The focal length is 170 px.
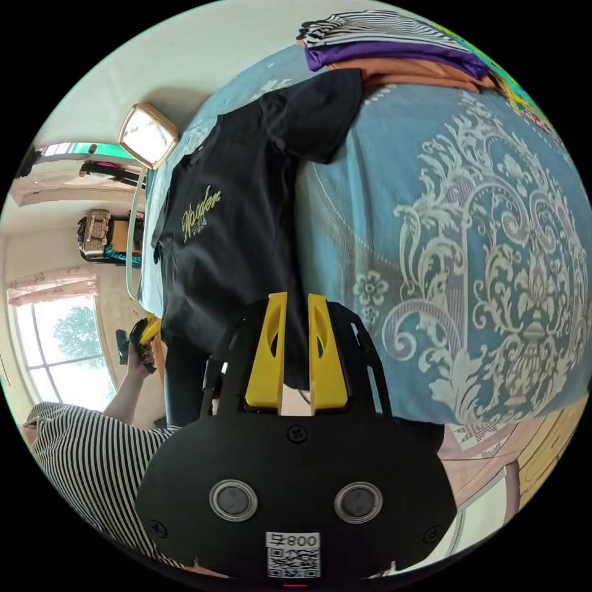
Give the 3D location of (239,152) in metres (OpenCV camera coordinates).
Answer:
(-0.134, -0.335, 0.295)

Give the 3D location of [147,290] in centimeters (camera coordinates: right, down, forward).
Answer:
(-87.2, -5.7, 76.7)

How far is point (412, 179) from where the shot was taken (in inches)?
6.12

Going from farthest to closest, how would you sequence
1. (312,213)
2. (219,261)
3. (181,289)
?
(181,289) → (219,261) → (312,213)

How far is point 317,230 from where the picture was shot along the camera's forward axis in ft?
0.76

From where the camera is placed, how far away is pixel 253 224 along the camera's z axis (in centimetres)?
28.1

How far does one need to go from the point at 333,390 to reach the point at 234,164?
449 mm

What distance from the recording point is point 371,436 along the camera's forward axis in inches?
1.67

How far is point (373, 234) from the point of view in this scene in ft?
0.63

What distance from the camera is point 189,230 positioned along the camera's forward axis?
425mm

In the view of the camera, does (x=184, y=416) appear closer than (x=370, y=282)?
No

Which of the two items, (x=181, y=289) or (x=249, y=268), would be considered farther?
(x=181, y=289)

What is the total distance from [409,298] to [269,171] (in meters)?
0.29

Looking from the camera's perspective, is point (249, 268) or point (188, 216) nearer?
point (249, 268)

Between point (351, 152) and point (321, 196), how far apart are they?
8.4 centimetres

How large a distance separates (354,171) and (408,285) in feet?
0.56

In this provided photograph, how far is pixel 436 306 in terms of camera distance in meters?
0.16

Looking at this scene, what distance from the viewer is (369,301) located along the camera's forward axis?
20.4 centimetres

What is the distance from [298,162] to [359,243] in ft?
0.58

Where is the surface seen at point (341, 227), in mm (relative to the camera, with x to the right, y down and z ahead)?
(58, -95, 213)

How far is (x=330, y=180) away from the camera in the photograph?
8.30 inches

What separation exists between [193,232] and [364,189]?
443 millimetres

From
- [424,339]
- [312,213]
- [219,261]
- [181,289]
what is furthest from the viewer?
[181,289]
